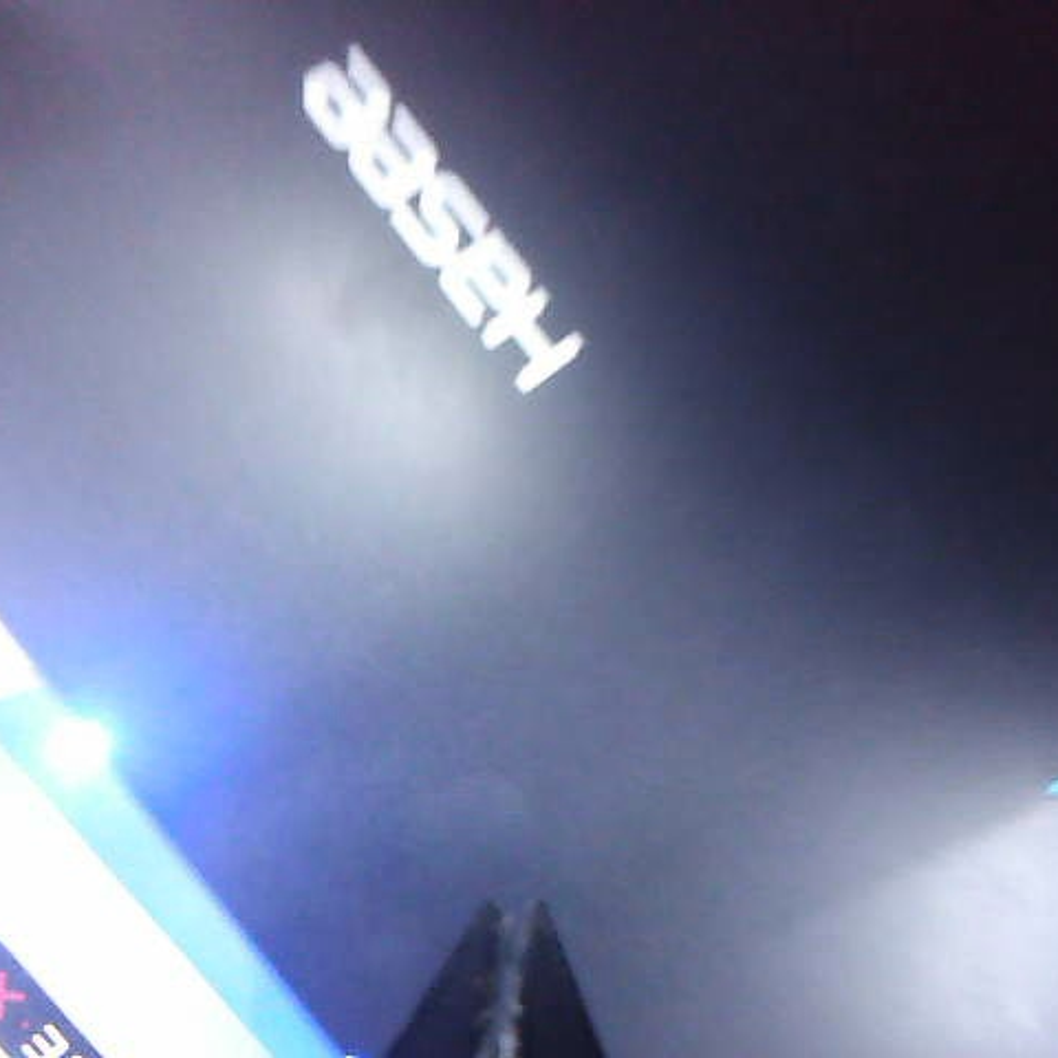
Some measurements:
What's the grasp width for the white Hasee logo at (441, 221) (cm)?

1.8 centimeters.

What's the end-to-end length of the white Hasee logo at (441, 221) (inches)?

3.1 inches.

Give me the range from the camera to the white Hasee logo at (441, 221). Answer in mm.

203 millimeters.

